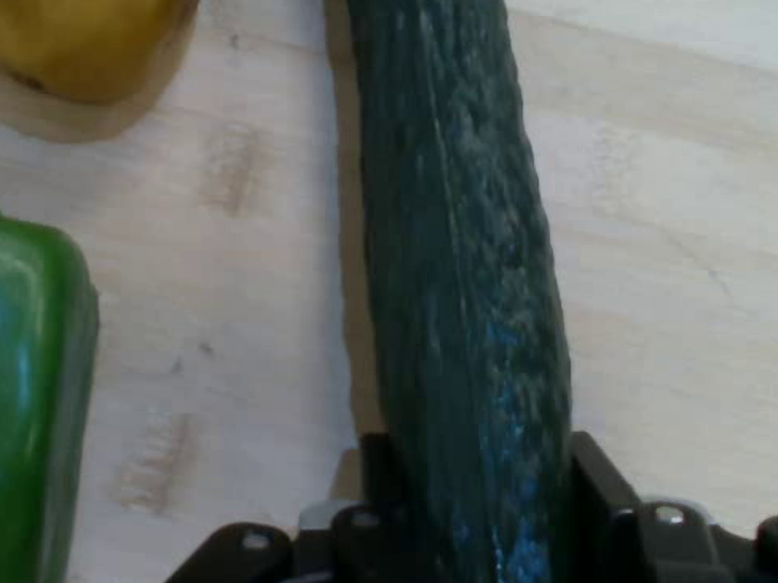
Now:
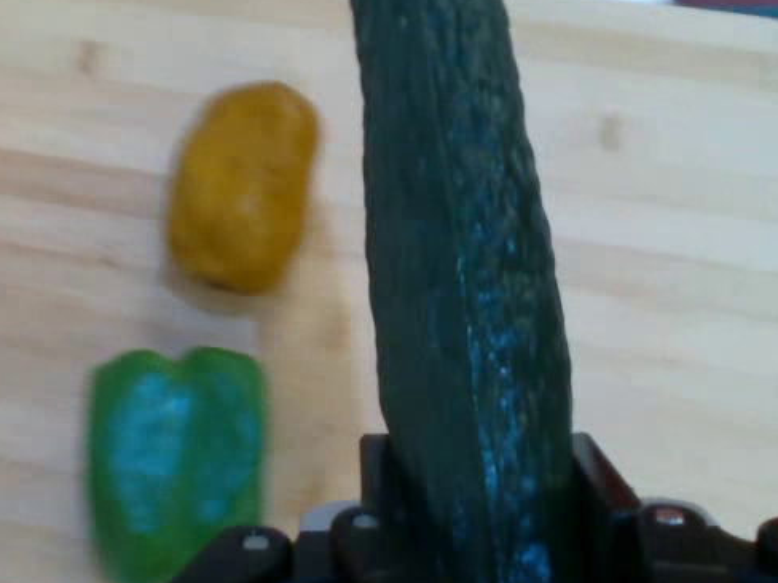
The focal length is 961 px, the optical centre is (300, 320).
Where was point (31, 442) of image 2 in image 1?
out of view
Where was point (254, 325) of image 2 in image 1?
[105, 162]
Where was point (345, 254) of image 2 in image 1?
[278, 45]
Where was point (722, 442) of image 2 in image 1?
out of view
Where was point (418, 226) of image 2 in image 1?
moved
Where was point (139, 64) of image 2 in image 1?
out of view
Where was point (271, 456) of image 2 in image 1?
[112, 398]
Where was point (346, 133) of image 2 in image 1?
out of view
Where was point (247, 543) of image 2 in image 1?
on the gripper
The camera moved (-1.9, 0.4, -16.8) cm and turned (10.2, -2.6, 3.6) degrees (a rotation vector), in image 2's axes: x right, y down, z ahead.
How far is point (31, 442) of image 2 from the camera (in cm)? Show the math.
In image 1: out of view, so can't triangulate
Estimated depth ~ 38.4 cm
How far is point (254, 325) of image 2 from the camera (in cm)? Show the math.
In image 1: (105, 162)
Lens distortion: small
Without the rotation = (105, 162) rotated by (-10.2, 2.6, -3.6) degrees = (148, 346)
Shift in x = 148 - 254 = -106 px
Pixels from centre = 148 - 300 = -152 px
Depth = (focal length * move right - pixels from centre * move ahead) / shift = (961 * (-1.9) - (-152) * (-16.8)) / (-106) = (-1825.9 - 2553.6) / (-106) = -4379.5 / (-106) = 41.3 cm
